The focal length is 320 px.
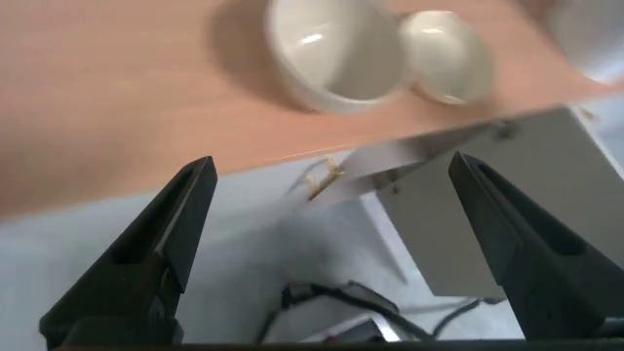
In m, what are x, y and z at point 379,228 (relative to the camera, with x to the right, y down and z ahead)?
(0.257, 0.183, 1.175)

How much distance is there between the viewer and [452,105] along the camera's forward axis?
36.5 cm

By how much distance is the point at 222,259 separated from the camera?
0.966 meters

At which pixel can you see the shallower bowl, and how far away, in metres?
[447, 55], 0.395 metres

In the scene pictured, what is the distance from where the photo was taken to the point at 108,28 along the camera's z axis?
0.878 ft

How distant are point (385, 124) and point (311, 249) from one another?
2.633 feet

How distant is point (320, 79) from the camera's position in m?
0.329

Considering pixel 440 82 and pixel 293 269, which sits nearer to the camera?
pixel 440 82

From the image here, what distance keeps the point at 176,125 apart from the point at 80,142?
0.222 ft

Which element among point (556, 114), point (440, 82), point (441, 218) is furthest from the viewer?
point (441, 218)

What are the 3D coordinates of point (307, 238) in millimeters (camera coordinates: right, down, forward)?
(-11, 201, 1077)

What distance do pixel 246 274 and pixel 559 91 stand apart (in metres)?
0.877

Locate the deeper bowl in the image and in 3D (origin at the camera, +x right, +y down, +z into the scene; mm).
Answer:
(335,54), at (27, -135, 339)

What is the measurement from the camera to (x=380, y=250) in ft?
3.785

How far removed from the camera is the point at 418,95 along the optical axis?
1.165 ft

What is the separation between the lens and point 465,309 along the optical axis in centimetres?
116.6

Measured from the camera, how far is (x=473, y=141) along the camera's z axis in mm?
708

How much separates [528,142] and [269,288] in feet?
2.589

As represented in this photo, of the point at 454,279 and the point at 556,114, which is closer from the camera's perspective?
the point at 556,114
